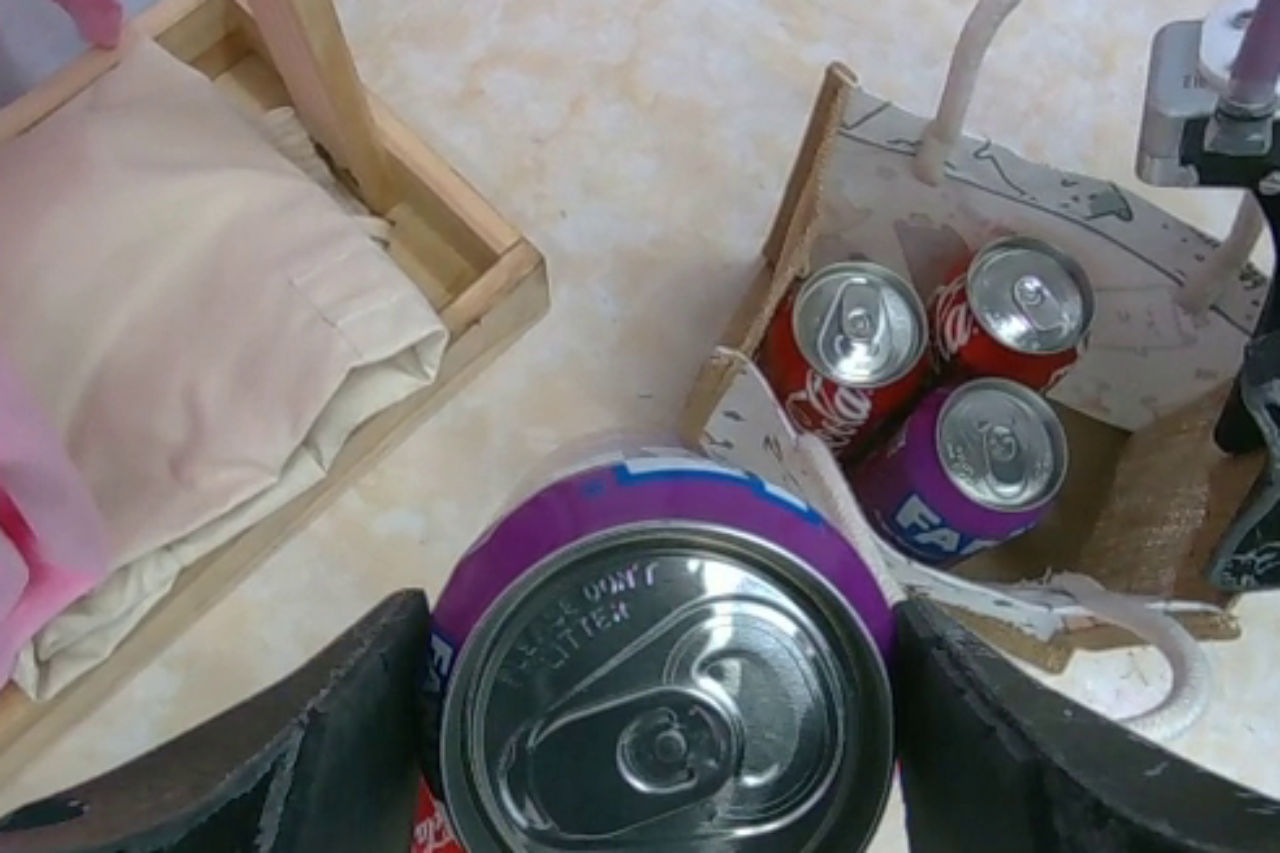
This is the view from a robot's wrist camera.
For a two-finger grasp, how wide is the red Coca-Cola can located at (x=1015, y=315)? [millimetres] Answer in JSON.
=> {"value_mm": 61}
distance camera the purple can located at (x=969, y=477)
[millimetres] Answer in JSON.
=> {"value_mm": 385}
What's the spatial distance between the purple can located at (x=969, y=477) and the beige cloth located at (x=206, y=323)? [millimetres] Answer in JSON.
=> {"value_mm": 315}
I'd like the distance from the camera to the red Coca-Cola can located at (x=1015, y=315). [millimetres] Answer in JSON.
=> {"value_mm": 404}
